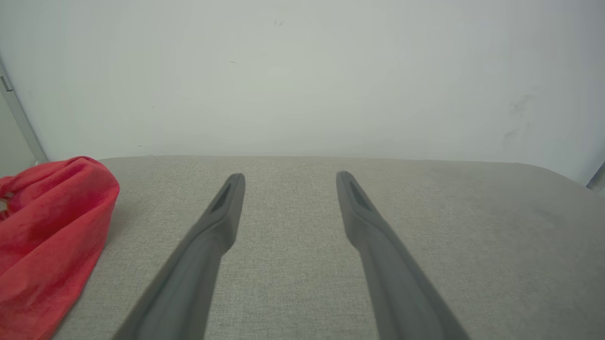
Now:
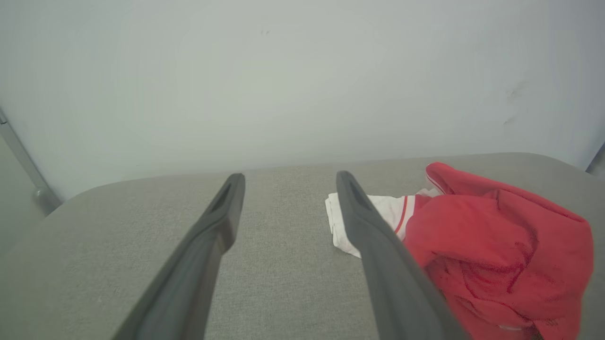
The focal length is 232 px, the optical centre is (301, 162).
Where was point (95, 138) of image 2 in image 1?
[100, 113]
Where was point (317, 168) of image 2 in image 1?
[319, 159]
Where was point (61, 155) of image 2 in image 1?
[63, 128]
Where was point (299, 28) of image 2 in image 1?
[313, 22]
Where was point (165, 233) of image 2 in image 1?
[163, 204]
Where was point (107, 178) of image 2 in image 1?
[107, 155]
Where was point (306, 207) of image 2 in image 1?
[306, 192]
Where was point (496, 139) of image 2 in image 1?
[496, 151]
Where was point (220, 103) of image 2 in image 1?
[227, 89]
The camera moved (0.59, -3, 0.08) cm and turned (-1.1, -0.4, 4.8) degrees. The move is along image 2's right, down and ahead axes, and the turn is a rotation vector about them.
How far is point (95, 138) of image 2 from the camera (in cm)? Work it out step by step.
Same point in image 1: (100, 113)
Lens distortion: too large to triangulate
Depth by eye ≈ 57.4 cm
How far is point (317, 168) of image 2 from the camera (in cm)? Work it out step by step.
Same point in image 1: (319, 159)
Lens distortion: small
With the camera's turn undone = (319, 159) rotated by (1.1, 0.4, -4.8) degrees = (320, 153)
Disparity in y = 153 - 168 = -15 px
Pixels from centre = 153 - 162 = -9 px
Depth = (focal length * move down - pixels from centre * move ahead) / disparity = (232 * (-3) - (-9) * 0.08) / (-15) = (-696 - (-0.72)) / (-15) = -695.28 / (-15) = 46.4 cm
